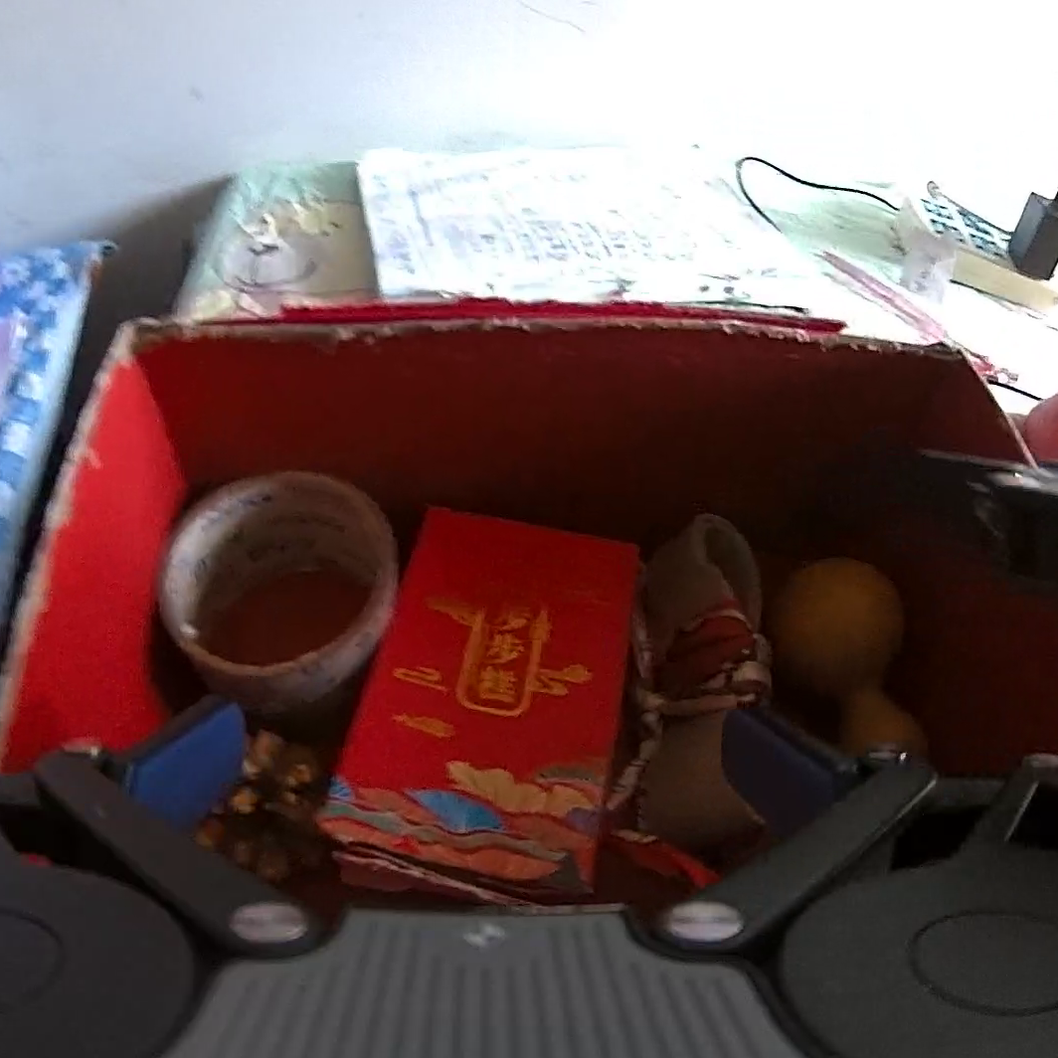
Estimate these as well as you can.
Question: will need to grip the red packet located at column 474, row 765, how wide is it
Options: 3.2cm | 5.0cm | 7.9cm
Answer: 7.9cm

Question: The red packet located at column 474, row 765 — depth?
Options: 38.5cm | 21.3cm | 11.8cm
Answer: 21.3cm

